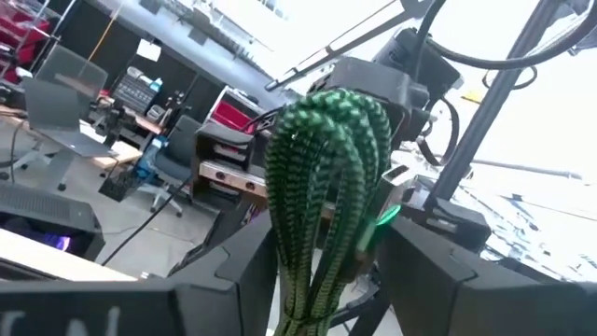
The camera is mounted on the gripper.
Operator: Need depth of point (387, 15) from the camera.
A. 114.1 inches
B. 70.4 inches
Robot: B. 70.4 inches
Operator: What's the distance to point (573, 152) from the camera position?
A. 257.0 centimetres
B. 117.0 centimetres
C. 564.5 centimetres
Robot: A. 257.0 centimetres
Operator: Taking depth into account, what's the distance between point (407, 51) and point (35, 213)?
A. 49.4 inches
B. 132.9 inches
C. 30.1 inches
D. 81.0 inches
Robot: A. 49.4 inches
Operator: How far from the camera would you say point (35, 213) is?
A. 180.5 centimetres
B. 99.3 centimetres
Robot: B. 99.3 centimetres
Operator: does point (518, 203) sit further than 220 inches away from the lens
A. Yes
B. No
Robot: B. No
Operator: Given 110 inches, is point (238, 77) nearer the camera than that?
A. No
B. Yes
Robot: A. No
